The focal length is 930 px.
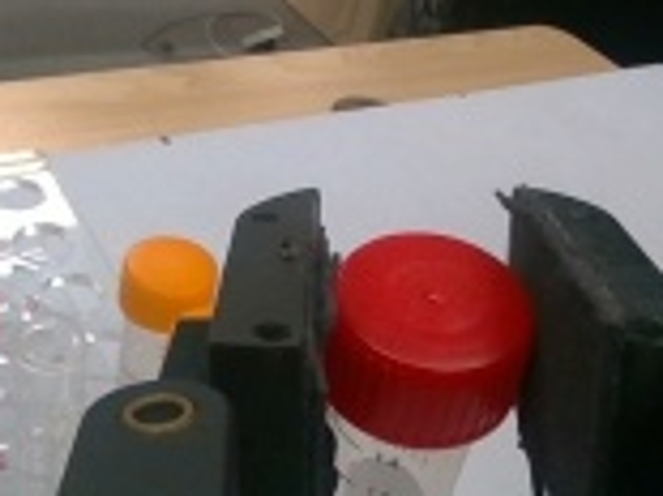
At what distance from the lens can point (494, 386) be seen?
0.095m

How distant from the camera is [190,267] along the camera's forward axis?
20.1 centimetres

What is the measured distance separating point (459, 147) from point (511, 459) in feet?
0.726

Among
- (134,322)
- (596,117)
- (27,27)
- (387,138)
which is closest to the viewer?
(134,322)

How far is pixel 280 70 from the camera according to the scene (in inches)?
23.17

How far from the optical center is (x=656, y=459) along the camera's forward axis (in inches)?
3.10

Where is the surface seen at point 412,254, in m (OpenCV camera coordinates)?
(0.009, 0.001, 0.107)

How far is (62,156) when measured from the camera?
0.429m

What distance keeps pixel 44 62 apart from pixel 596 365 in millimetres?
1892

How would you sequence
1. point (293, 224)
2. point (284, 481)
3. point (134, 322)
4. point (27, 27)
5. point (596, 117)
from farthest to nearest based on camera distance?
point (27, 27)
point (596, 117)
point (134, 322)
point (293, 224)
point (284, 481)

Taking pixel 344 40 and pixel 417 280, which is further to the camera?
pixel 344 40

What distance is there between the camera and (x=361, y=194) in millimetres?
461

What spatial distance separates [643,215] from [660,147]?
90mm

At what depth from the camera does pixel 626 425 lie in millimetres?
78

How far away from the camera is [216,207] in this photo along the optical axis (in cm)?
42.6

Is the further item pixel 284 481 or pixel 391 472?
pixel 391 472

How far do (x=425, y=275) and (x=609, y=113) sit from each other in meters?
0.531

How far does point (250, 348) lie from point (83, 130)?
0.431m

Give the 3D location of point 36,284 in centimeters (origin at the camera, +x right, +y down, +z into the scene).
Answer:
(-8.3, 1.0, 26.1)

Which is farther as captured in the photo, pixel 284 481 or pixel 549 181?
pixel 549 181

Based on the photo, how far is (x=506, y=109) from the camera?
571 mm

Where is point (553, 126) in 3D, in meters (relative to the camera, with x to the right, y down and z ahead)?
(0.135, -0.074, 0.567)
